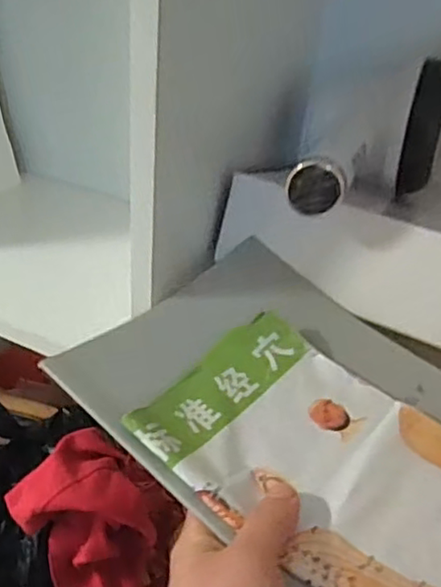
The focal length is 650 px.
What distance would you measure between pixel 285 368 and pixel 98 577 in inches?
10.15

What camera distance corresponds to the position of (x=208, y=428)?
34.0cm

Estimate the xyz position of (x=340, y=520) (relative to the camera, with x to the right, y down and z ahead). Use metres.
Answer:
(0.058, 0.110, 0.308)

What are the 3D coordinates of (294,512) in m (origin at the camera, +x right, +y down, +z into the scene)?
(0.036, 0.105, 0.301)

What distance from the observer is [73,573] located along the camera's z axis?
48.9 cm

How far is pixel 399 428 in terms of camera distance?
361mm

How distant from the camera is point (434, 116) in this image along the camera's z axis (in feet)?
1.545

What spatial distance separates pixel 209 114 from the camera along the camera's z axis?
0.569 m

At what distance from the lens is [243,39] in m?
0.552

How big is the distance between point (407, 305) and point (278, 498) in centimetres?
16.9

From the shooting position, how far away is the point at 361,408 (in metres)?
0.373

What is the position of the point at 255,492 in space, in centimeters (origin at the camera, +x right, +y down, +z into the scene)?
(1.8, 9.9, 31.4)

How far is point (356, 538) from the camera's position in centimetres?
30.2

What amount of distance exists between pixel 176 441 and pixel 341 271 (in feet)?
0.561

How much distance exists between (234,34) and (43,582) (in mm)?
457

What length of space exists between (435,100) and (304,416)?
8.92 inches

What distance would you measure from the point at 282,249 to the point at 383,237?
0.200ft

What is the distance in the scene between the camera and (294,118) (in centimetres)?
53.5
